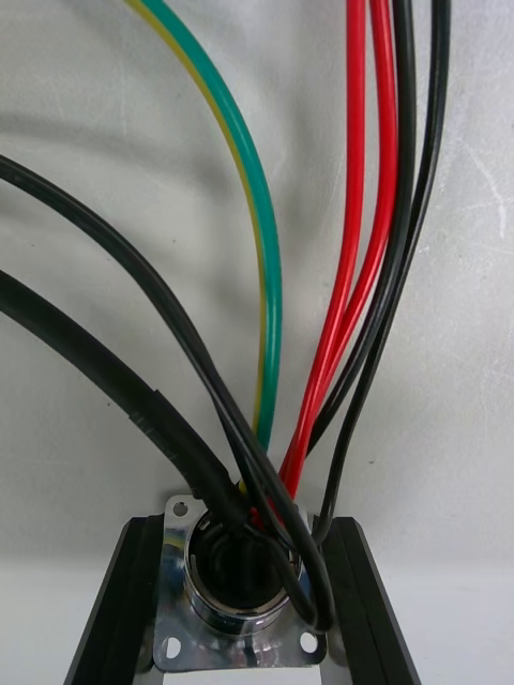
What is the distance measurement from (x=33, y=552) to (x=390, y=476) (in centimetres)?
9.4

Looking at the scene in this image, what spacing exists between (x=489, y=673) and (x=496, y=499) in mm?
67

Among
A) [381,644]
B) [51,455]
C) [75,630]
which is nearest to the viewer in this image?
[381,644]

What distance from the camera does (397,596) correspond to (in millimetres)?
119

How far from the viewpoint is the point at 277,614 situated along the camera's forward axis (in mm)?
88

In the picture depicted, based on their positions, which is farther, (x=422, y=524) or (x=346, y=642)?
(x=422, y=524)

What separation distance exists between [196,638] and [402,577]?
0.062 meters

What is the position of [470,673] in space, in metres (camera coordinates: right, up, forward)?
(0.067, -0.103, 0.129)

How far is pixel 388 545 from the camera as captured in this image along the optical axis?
112mm

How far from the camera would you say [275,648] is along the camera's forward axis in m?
0.085

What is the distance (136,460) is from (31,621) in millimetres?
68

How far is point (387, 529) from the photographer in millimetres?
110

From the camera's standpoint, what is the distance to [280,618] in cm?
8.8

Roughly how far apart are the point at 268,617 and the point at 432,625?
0.067 metres

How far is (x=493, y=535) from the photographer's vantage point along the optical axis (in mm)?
110

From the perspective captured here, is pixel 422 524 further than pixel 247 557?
Yes

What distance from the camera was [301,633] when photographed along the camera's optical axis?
0.283ft

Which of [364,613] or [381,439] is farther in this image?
[381,439]

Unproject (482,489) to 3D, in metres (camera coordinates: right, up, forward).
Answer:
(0.058, -0.038, 0.105)

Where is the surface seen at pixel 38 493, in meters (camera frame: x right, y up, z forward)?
(-0.052, -0.037, 0.101)

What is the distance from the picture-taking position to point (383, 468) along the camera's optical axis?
0.337 feet

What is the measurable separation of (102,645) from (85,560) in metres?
0.043

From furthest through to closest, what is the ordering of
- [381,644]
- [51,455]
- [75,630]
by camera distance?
1. [75,630]
2. [51,455]
3. [381,644]
